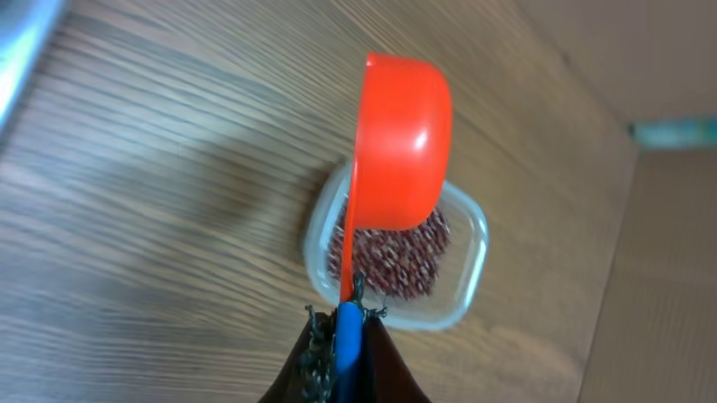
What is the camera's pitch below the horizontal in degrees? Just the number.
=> 59
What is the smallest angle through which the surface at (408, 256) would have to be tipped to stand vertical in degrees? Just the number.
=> 72
